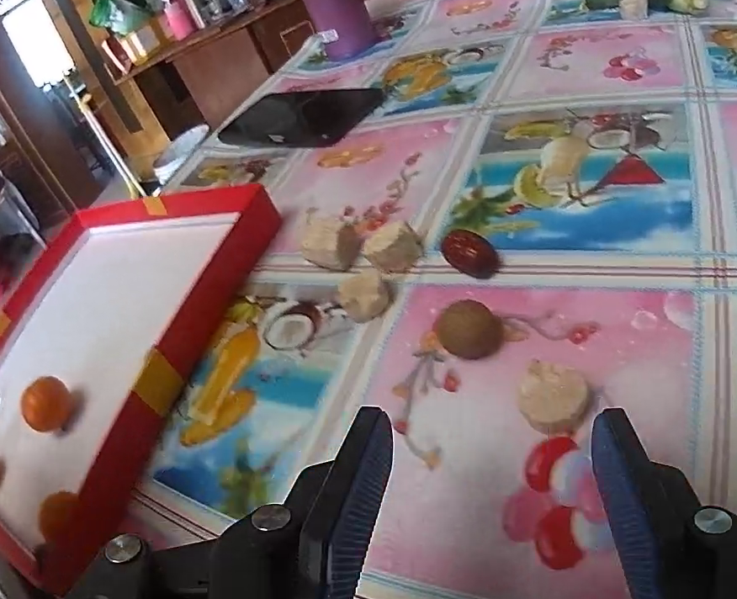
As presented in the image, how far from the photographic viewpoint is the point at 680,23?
0.325m

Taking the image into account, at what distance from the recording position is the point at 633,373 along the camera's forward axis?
161 millimetres

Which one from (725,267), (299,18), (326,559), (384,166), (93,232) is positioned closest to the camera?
(326,559)

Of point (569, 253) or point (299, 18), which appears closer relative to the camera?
point (569, 253)

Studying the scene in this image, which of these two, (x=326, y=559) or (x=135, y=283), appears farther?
(x=135, y=283)

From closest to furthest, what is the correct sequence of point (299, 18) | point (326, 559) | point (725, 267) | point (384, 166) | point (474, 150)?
point (326, 559), point (725, 267), point (474, 150), point (384, 166), point (299, 18)

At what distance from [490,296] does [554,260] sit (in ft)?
0.105

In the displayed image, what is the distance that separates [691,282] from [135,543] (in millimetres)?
199

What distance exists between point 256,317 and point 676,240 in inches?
8.30

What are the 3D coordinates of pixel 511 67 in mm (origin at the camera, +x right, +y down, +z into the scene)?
(105, -181, 363)

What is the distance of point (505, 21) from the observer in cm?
44.9

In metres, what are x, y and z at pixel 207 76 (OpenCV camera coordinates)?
(-0.593, -0.749, 1.625)

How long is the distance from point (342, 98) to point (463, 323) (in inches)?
11.80

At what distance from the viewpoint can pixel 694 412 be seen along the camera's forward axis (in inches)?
5.53

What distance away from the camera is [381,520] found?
166 millimetres

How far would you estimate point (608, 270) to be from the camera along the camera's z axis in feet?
0.643

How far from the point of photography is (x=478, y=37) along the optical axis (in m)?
0.437

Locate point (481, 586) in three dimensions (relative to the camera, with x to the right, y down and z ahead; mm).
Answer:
(30, 87, 136)

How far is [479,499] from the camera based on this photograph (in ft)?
0.515

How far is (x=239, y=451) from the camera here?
8.51 inches

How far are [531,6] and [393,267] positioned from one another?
1.264 feet

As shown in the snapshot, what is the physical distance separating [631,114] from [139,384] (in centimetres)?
30.4

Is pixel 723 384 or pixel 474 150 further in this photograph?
pixel 474 150
